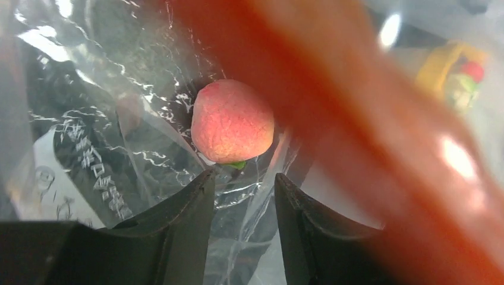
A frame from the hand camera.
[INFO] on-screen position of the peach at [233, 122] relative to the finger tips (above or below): above
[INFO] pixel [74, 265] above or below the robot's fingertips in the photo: below
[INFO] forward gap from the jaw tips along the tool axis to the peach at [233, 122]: 6cm
